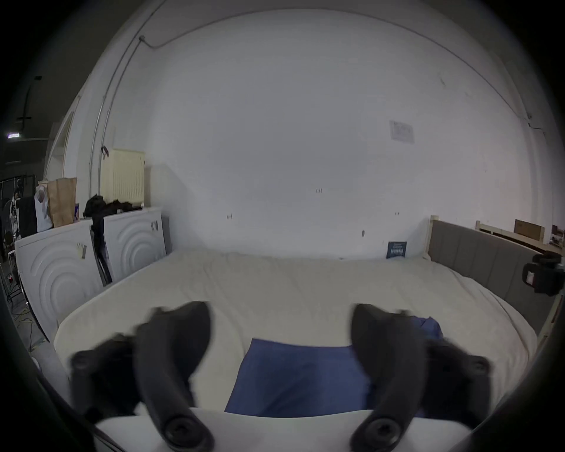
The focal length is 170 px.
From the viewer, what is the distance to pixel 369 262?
1018 millimetres

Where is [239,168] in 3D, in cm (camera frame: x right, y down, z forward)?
(-31.0, -42.2, 113.8)

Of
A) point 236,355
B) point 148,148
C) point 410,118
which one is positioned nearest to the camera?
point 236,355

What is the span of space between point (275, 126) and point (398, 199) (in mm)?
1034

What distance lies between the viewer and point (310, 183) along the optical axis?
1101 millimetres

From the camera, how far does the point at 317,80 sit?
938 mm

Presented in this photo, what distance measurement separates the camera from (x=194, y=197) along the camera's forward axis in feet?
4.008

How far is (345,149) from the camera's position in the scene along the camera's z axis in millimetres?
1029

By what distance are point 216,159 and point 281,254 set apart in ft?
2.832

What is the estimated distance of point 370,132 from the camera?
0.978 metres

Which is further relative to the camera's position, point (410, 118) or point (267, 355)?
point (410, 118)

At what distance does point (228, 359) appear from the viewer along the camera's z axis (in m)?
0.339

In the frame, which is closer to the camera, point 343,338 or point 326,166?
point 343,338

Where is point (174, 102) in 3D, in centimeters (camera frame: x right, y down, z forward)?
(-103.1, -119.1, 108.3)

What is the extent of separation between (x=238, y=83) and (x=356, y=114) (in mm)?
959

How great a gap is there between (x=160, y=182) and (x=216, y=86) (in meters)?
0.984

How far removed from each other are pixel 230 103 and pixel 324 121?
0.746 meters

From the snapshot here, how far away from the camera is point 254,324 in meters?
0.483

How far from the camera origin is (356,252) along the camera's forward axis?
1142mm

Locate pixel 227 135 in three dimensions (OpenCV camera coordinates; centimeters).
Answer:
(-42.0, -69.2, 110.1)

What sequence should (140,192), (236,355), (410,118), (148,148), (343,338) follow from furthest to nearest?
(148,148) > (140,192) > (410,118) > (343,338) > (236,355)

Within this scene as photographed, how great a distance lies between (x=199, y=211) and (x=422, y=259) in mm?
1772

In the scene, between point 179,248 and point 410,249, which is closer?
point 410,249
